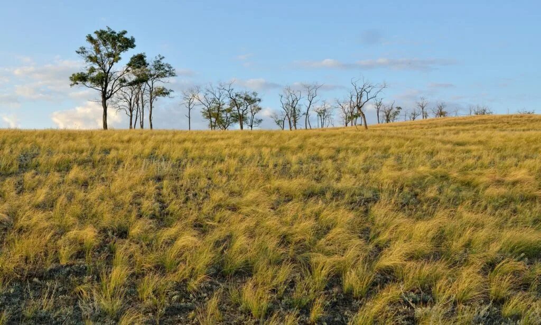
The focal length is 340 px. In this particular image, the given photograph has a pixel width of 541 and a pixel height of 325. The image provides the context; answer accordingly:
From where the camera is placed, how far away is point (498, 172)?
1008 cm

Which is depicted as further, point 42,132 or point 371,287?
point 42,132

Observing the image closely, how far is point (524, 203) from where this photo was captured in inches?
300

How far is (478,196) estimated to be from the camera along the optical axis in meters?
7.96

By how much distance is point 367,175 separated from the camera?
9344 millimetres

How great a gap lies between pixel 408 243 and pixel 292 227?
6.07ft

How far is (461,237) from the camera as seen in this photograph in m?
5.55

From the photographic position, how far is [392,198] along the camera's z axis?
7.45 meters

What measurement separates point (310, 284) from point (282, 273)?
15.4 inches

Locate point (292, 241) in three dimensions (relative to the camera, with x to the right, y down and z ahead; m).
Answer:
(0.35, 1.25, 5.40)

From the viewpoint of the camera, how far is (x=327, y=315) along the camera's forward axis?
12.4 ft

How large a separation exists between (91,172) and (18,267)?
4.66 m

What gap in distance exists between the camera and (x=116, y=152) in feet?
36.2

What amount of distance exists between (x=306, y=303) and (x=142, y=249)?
2.52m

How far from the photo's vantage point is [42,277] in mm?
4281

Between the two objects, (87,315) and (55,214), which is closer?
(87,315)

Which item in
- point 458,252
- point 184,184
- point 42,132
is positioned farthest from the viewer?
point 42,132

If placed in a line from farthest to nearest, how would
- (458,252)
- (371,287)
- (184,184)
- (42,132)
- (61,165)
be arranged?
1. (42,132)
2. (61,165)
3. (184,184)
4. (458,252)
5. (371,287)

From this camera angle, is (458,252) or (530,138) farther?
(530,138)

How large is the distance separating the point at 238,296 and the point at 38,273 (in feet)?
8.53

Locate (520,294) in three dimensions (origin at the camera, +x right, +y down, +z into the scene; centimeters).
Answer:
(311, 164, 420)

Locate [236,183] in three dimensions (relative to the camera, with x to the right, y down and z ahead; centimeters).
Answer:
(-81, 51, 813)

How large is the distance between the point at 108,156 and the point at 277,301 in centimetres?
844
